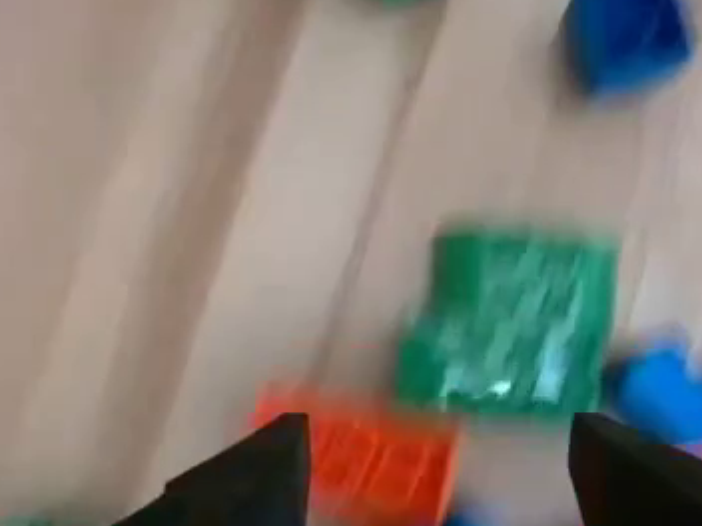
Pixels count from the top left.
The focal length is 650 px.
the orange block @ <351, 465> camera distance: 19 cm
the green block @ <511, 325> camera distance: 20 cm
the green block @ <511, 325> aperture needed: 6 cm
distance the green block @ <511, 325> to the orange block @ <351, 465>: 6 cm
